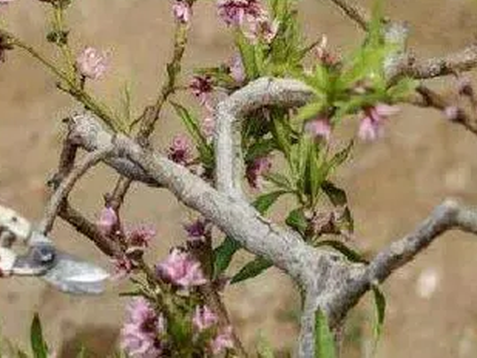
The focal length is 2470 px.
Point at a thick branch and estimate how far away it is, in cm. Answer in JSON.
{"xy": [209, 201], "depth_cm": 188.5}
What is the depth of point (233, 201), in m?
1.884
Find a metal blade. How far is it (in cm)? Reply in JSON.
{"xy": [71, 272], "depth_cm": 174.0}
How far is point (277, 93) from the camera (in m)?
1.939
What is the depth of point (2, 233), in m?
1.732
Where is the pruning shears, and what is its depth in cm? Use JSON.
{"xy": [37, 256], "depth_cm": 172.4}
